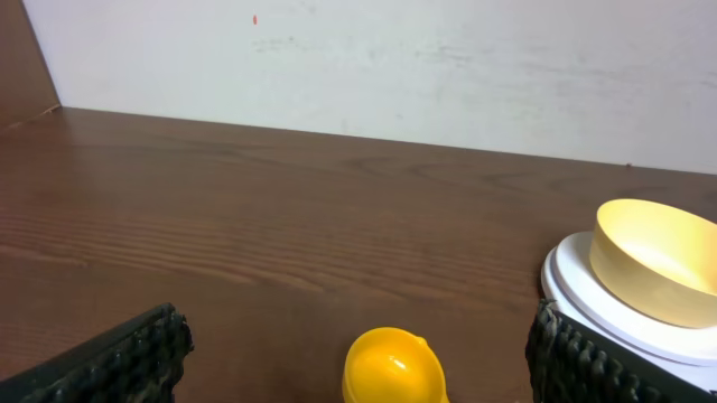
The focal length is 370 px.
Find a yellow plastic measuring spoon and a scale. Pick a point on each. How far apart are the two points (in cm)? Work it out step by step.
Yellow plastic measuring spoon: pixel (392, 369), depth ~ 24.8 cm
Scale: pixel (678, 347), depth ~ 25.9 cm
Offset across the image ~ 20.7 cm
Depth offset = 25.9 - 24.8 = 1.1 cm
Total distance = sqrt(offset across the image**2 + depth offset**2) = sqrt(20.7**2 + 1.1**2) = 20.7 cm
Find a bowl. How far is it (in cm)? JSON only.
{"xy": [653, 247], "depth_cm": 31.9}
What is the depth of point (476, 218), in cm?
43.4
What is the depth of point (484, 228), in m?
0.42
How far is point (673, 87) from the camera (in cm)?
53.8
